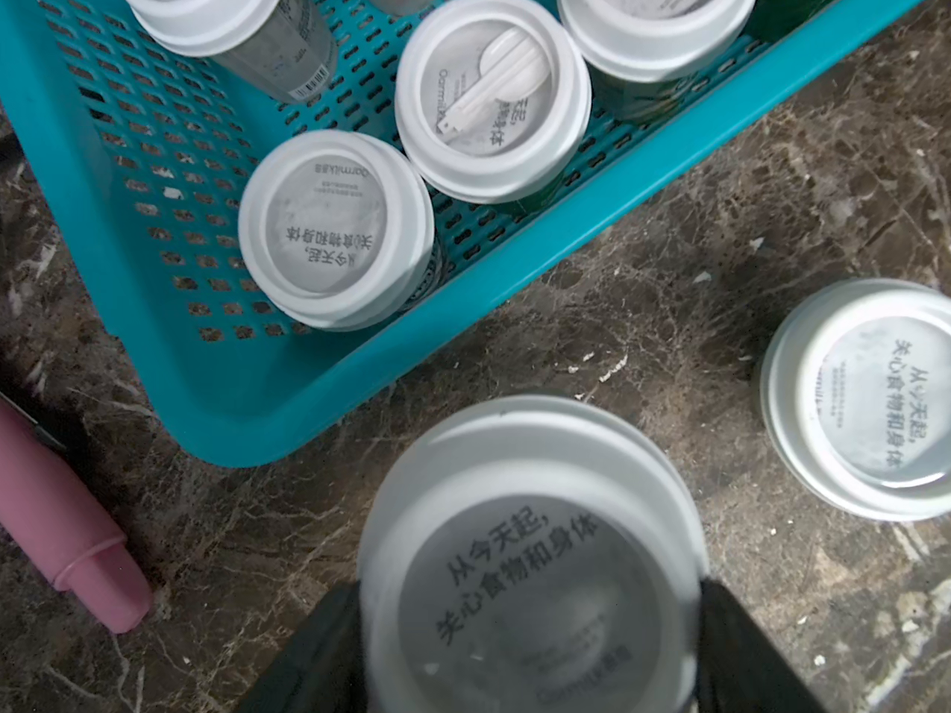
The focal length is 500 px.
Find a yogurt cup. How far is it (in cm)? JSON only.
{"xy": [340, 246], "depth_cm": 18.3}
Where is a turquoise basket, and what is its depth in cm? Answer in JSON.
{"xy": [146, 134], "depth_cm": 20.4}
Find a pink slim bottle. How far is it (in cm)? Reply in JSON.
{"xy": [36, 497], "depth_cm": 24.7}
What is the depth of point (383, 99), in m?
0.267
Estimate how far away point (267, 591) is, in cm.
25.4
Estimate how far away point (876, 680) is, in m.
0.212
